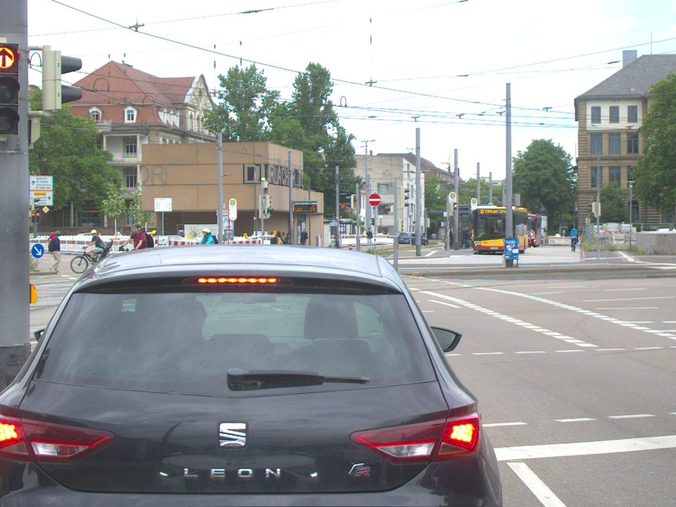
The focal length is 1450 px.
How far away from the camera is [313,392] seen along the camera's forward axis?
4427 millimetres

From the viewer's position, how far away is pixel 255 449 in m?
4.24

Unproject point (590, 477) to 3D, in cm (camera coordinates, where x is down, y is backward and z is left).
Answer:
(141, -922, -160)

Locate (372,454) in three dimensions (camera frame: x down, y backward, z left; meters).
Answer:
(0.58, -4.23, -0.10)

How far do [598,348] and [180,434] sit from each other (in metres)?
16.8

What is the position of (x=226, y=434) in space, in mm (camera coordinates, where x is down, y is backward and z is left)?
(522, -4196, 323)

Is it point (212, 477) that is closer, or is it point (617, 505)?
point (212, 477)

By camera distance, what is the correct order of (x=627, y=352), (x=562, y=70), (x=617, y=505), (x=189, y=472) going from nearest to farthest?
(x=189, y=472) → (x=617, y=505) → (x=627, y=352) → (x=562, y=70)

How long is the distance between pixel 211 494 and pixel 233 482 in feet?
0.28

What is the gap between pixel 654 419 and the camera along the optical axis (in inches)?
484

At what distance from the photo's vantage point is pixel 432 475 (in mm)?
4324

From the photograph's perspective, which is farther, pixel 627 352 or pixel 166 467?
pixel 627 352

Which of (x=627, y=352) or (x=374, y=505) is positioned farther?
(x=627, y=352)

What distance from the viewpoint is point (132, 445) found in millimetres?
4134

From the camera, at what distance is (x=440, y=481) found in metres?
4.39

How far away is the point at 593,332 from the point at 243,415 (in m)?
19.3

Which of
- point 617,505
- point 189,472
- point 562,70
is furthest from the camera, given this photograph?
point 562,70

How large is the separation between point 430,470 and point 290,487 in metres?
0.46

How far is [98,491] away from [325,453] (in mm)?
670

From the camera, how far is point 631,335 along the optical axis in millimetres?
22972

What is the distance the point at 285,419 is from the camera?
168 inches

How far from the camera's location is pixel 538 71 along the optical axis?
3644 cm

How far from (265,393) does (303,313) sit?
554mm
